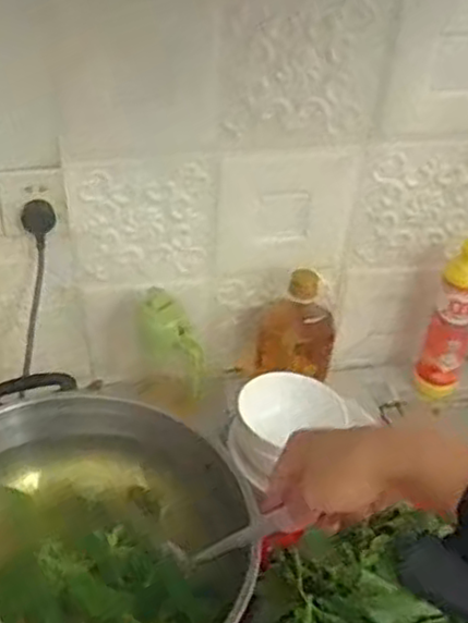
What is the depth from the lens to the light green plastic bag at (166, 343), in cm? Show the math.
Edges: (146, 291), (196, 398)
Physical size parallel to the image plane: about 14.8 cm
Apparent size = sqrt((196 - 146)^2 + (398 - 291)^2) = 118 px
Focal length: about 740 px
Distance from the camera = focal length * physical size / apparent size = 740 * 14.8 / 118 = 92.8 cm
